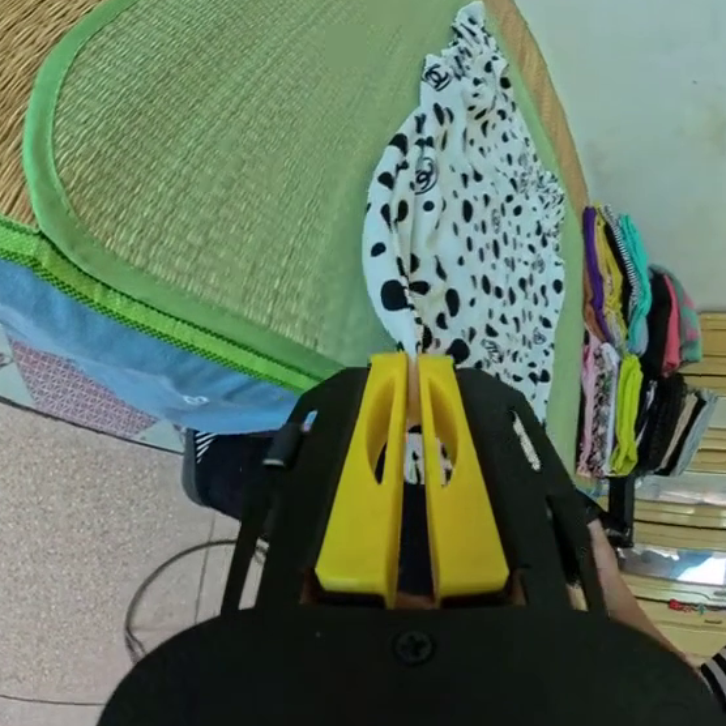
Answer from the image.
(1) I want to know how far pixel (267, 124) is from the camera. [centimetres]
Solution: about 22.5 centimetres
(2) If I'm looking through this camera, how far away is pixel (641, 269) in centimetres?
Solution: about 90.3 centimetres
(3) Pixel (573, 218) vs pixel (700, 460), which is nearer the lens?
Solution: pixel (573, 218)
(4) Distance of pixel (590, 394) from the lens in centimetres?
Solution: about 98.8 centimetres
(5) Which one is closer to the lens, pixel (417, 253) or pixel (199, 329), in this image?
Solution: pixel (199, 329)
